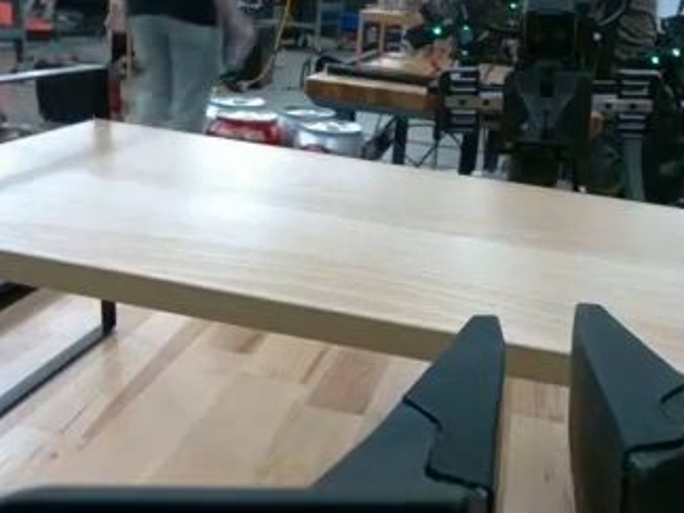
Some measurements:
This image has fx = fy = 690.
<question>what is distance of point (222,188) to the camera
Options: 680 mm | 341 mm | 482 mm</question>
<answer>341 mm</answer>
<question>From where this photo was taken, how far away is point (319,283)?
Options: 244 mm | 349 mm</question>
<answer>244 mm</answer>
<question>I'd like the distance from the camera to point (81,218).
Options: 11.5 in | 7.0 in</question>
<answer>11.5 in</answer>
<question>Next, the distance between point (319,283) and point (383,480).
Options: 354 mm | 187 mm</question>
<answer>187 mm</answer>
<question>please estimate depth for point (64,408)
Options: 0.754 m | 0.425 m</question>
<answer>0.425 m</answer>
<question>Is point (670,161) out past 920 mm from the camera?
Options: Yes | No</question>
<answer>Yes</answer>
